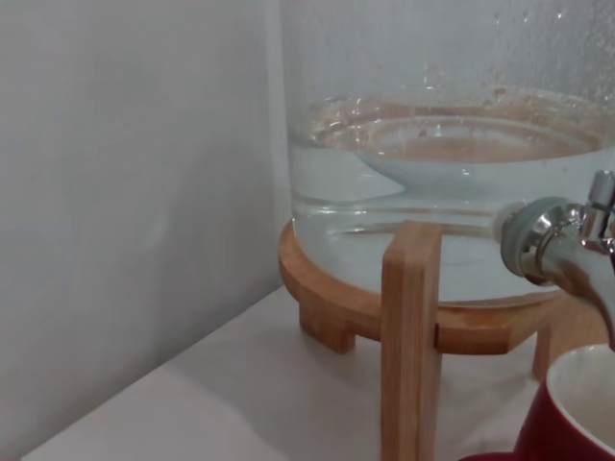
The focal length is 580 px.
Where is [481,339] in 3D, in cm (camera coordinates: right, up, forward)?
(6.5, -3.8, 21.1)

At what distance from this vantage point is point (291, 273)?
0.828ft

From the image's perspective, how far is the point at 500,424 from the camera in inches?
11.91

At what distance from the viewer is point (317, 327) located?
0.367 m

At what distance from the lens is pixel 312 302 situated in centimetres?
23.7

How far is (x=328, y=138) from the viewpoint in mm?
226

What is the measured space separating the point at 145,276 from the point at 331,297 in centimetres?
15.4

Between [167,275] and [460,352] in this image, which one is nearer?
[460,352]

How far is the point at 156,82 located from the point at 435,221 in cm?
18.7

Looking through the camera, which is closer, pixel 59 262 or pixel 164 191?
pixel 59 262

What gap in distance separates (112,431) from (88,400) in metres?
0.033

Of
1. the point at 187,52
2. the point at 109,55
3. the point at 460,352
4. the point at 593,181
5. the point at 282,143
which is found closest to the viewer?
the point at 593,181

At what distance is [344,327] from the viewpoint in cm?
22.6

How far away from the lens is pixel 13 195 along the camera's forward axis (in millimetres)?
274

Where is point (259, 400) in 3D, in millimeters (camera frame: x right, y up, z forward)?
(-23, -93, 323)

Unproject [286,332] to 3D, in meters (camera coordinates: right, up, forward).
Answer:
(-0.009, -0.065, 0.381)

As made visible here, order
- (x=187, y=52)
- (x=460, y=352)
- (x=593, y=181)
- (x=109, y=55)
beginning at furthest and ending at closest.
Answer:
(x=187, y=52) > (x=109, y=55) > (x=460, y=352) > (x=593, y=181)

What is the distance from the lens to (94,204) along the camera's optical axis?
1.009 ft

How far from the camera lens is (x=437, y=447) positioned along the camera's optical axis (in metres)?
0.290

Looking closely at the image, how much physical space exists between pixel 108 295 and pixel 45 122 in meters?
0.100

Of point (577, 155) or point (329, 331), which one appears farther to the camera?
point (329, 331)

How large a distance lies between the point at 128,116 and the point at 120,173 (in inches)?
1.20

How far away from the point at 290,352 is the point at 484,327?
0.562 feet
